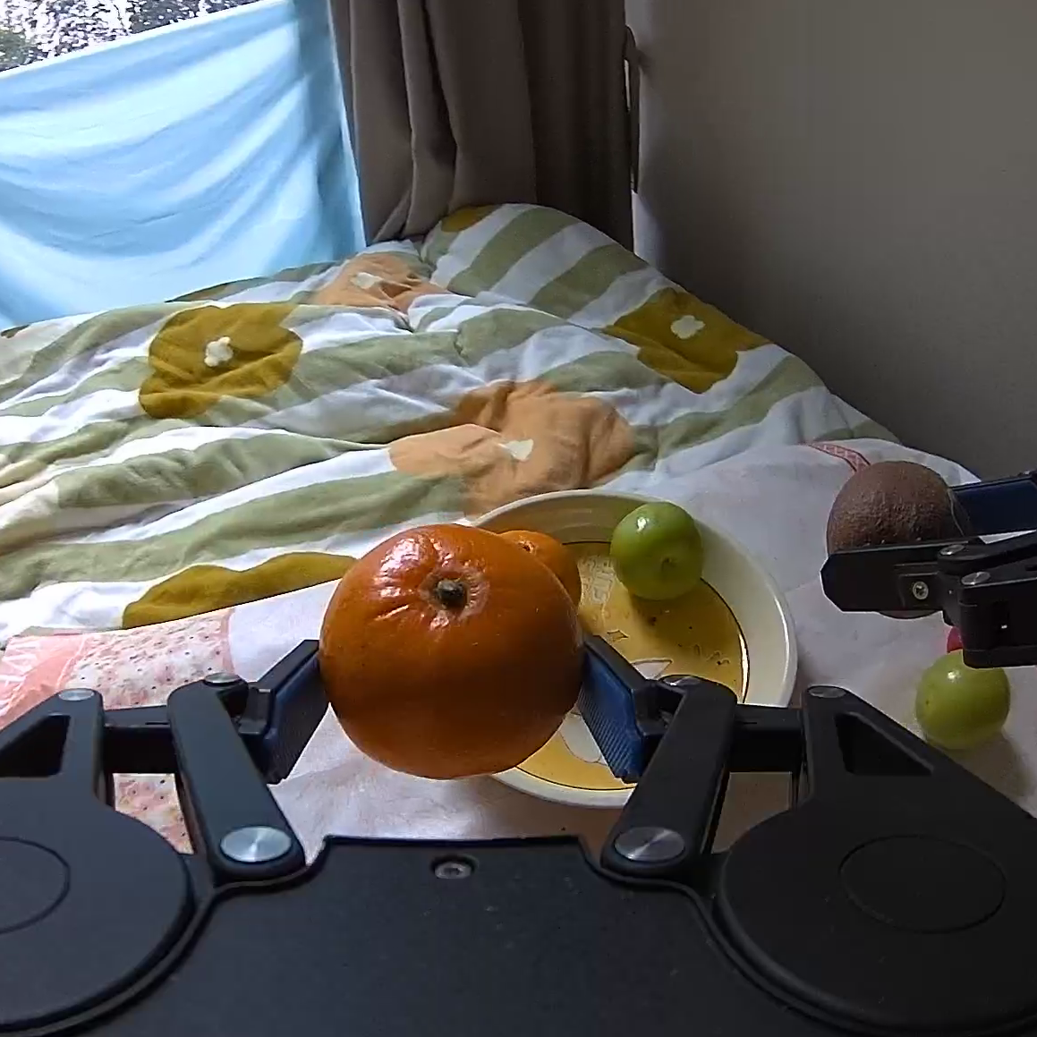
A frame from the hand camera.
width of the large orange at (451, 651): 5.2 cm
farther from camera (the large orange at (451, 651) vs the bowl at (763, 623)): the bowl
the bowl at (763, 623) distance from the large orange at (451, 651): 26.5 cm
